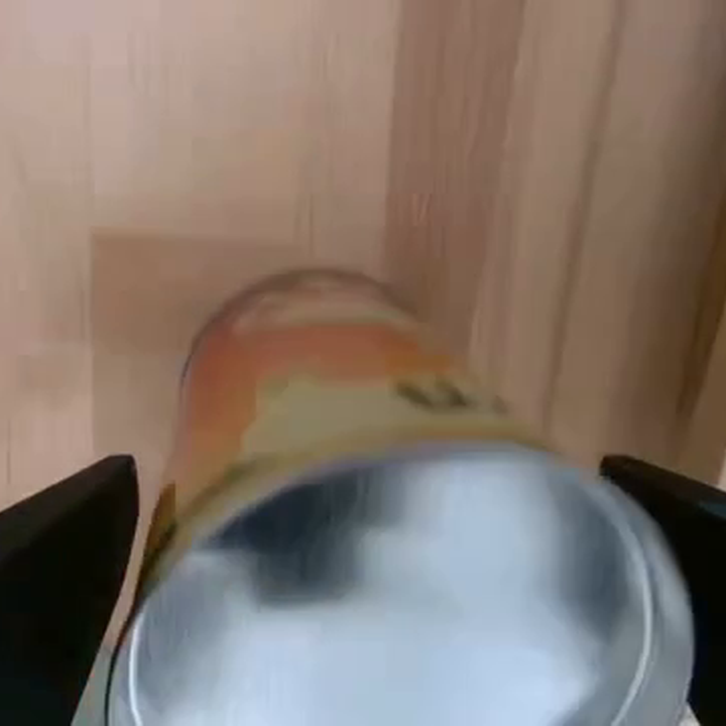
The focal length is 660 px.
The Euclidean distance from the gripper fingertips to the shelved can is 3.7 centimeters.
